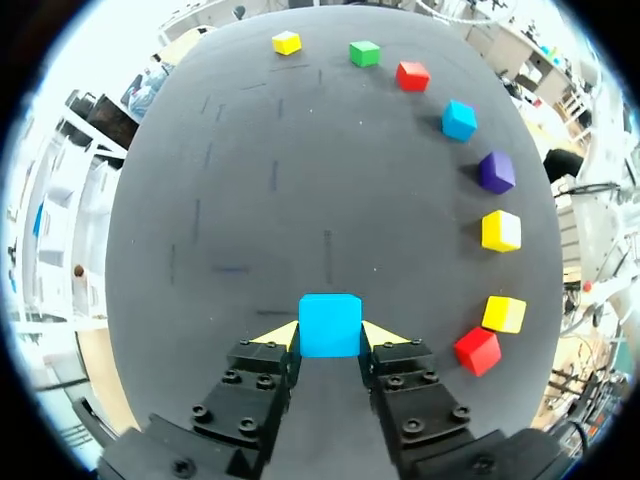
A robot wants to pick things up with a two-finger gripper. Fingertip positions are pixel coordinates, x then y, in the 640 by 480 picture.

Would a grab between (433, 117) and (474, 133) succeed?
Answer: Yes

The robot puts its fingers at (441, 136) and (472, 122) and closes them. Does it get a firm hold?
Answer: Yes

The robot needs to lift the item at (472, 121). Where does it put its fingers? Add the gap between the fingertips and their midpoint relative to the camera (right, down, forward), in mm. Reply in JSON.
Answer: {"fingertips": [[435, 113], [473, 137]], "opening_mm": 53, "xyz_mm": [142, -134, 179]}

